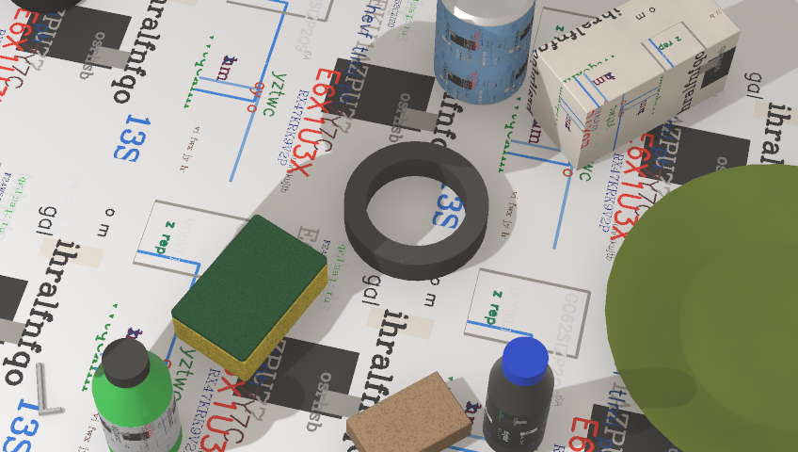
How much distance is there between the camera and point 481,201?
133.0 centimetres

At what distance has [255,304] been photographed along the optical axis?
126.7cm

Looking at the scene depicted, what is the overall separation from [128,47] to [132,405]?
37.3 centimetres

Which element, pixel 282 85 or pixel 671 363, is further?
pixel 282 85

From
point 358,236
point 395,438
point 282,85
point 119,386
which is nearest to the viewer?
point 119,386

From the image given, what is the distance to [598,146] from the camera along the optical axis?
4.464 feet

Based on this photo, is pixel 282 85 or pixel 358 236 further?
pixel 282 85

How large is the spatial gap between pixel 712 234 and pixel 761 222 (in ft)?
0.130

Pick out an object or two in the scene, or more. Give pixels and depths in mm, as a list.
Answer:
- bottle (518, 397): 1176 mm

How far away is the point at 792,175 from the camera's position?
4.423 ft

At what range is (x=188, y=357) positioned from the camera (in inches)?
50.65

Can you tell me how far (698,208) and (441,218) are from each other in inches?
7.60

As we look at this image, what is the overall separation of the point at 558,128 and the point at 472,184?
0.275ft

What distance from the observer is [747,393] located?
4.180ft

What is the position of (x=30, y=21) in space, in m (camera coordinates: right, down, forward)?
(-0.298, -0.165, 1.440)

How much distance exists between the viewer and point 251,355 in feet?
4.117

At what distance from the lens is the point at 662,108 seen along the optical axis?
1.374m

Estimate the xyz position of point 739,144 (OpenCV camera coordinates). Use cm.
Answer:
(26.5, -6.3, 138.8)
